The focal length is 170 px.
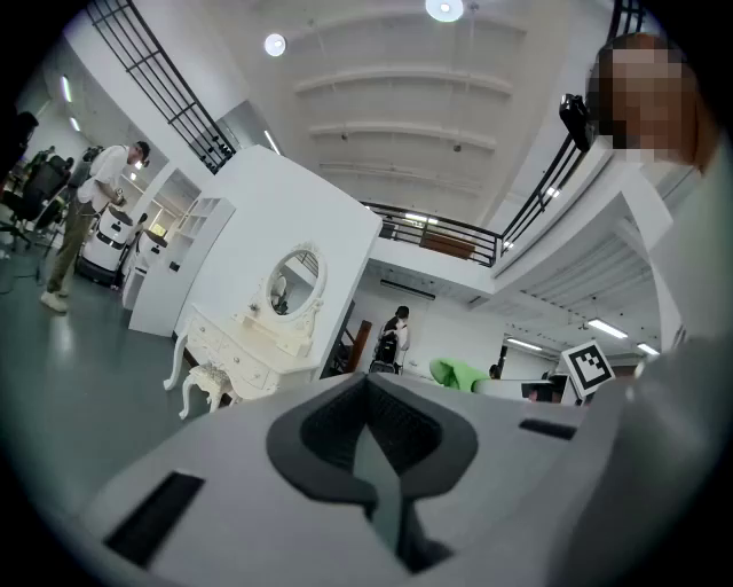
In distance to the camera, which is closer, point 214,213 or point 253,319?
point 253,319

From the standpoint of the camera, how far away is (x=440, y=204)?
5.03 metres

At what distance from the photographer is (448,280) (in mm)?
2820

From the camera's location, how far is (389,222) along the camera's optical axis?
3465 millimetres

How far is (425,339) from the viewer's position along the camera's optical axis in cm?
361.6

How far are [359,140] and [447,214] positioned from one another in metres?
3.61

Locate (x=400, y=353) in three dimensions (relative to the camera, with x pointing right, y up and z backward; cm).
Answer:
(46.4, -84.4, -223.4)

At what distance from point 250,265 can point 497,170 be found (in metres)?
5.28

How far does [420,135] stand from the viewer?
3.56 m

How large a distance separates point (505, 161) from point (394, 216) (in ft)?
9.73

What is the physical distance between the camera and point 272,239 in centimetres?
156.7

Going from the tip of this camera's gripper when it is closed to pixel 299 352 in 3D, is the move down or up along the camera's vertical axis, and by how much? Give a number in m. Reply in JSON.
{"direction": "down", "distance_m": 0.347}

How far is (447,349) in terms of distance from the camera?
3.52 metres

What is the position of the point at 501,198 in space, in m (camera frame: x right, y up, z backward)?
(3.301, 2.258, -3.298)

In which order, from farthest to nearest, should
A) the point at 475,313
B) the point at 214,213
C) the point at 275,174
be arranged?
the point at 475,313, the point at 275,174, the point at 214,213

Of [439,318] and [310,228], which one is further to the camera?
[439,318]

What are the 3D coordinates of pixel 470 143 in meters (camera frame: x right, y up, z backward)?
(2.574, 3.643, -3.112)

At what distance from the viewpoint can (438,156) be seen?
3906mm

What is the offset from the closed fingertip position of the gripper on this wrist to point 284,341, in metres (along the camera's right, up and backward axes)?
(-0.541, -0.275, -0.943)

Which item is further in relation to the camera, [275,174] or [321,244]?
[275,174]

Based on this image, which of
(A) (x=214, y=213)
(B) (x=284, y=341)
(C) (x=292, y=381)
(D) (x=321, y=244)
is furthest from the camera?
(A) (x=214, y=213)

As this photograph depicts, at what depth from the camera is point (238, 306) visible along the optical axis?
136.3cm

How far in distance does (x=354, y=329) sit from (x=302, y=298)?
2565 mm

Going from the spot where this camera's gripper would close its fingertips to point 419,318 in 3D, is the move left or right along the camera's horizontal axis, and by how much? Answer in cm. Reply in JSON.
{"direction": "right", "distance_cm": 120.3}

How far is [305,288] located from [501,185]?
15.756 ft

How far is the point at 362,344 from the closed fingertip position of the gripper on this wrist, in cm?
266.8

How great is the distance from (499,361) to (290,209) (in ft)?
16.79
